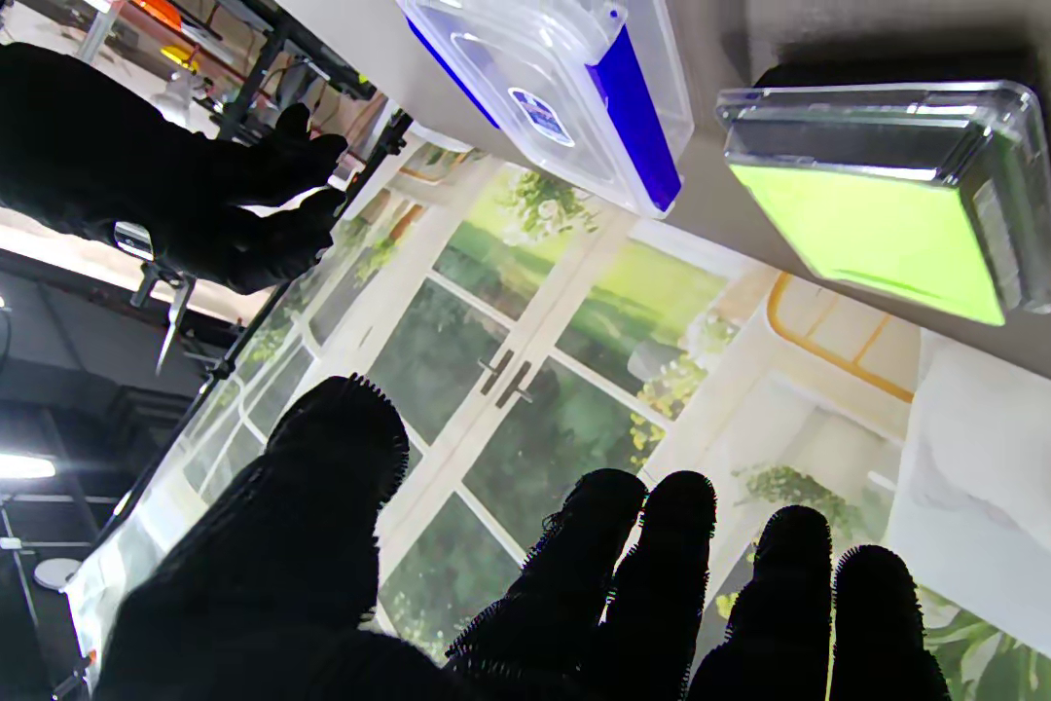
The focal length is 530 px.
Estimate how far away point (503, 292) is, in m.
0.753
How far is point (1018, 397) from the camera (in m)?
0.445
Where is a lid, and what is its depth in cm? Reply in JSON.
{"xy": [911, 154], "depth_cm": 22.0}
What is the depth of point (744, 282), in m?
0.585
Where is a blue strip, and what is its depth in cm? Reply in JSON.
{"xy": [616, 74], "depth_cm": 26.8}
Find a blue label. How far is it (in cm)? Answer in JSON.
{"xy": [543, 118], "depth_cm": 34.0}
